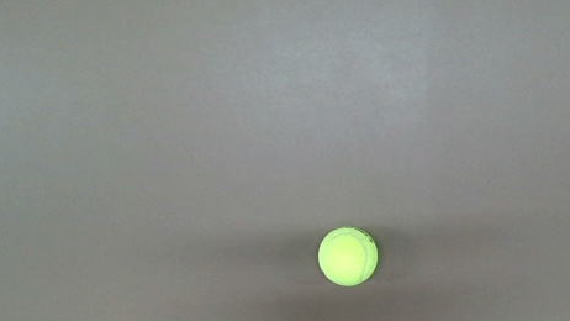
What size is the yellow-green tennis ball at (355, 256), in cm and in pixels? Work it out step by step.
Physical size ≈ 6.3 cm
Edges: (318, 256), (378, 256)
Apparent size = 378 − 318 = 60 px
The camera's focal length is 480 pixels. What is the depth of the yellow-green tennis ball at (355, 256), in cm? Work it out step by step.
Distance = focal length × physical size / apparent size = 480 × 6.3 / 60 = 50.4 cm
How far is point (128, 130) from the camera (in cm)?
55.3
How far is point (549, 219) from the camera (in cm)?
54.7
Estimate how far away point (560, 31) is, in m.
0.514
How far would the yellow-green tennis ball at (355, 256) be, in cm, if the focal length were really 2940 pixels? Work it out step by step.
Distance = focal length × physical size / apparent size = 2940 × 6.3 / 60 = 308.7 cm
